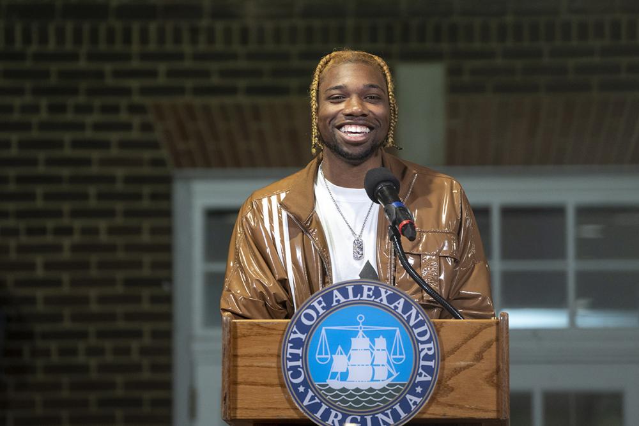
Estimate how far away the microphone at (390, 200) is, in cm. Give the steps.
Edge pixels: (367, 172), (416, 236)
Actual size across the view: about 17.3 cm
Size in the image = sqrt((416 - 367)^2 + (236 - 172)^2) = 81 px
Focal length: about 2150 px
Distance from the camera = focal length * actual size / size in the image = 2150 * 17.3 / 81 = 459.2 cm
